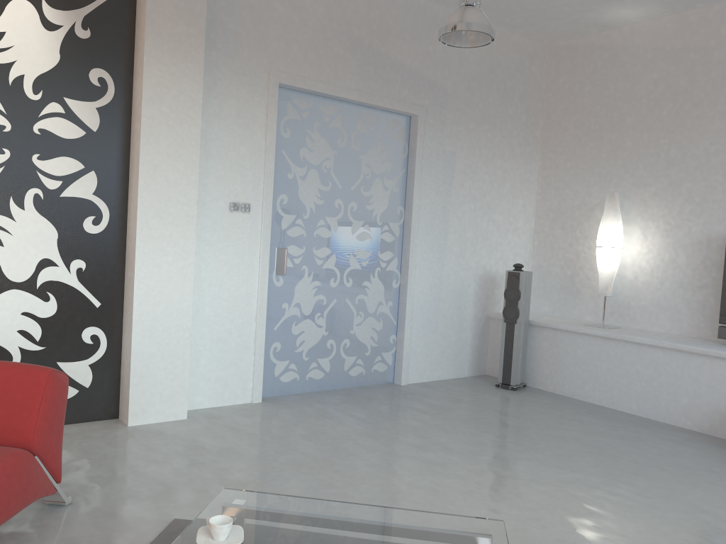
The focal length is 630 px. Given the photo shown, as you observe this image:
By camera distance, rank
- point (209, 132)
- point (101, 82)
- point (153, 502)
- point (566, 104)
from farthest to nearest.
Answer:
point (566, 104) > point (209, 132) > point (101, 82) > point (153, 502)

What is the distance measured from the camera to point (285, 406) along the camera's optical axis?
4815mm

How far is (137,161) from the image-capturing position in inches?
160

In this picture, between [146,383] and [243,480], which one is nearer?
[243,480]

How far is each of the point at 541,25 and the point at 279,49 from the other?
9.20 feet

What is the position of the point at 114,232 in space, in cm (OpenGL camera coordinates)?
(-164, 26, -416)

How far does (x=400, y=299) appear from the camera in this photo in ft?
19.1

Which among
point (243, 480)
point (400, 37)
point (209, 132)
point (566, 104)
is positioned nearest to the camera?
point (243, 480)

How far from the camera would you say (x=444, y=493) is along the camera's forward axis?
10.9 feet

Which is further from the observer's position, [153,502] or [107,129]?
[107,129]

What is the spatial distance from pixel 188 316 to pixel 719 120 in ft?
15.1

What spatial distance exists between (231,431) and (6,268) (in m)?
1.71

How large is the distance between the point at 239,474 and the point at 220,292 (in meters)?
1.61

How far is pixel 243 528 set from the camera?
2.16m

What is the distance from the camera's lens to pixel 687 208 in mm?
5512

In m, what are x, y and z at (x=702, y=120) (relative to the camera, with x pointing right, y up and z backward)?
(2.93, 1.31, -5.42)

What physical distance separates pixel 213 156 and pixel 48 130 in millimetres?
1082

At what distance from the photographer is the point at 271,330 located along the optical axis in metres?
5.04

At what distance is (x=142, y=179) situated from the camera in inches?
159

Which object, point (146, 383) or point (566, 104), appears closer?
point (146, 383)

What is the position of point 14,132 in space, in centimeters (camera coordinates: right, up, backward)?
(-209, 84, -377)

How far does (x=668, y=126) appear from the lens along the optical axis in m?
5.66

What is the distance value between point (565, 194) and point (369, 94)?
246 cm
